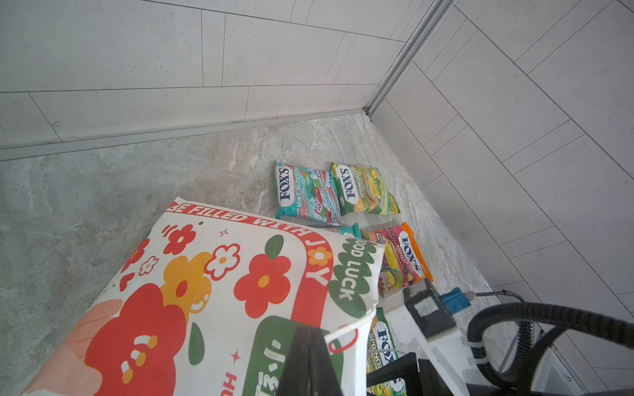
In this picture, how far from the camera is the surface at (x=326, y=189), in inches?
around 20.8in
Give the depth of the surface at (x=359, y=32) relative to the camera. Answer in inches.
around 20.0in
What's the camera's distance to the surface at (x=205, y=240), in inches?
around 7.7in
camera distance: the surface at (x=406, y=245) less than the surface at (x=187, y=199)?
no
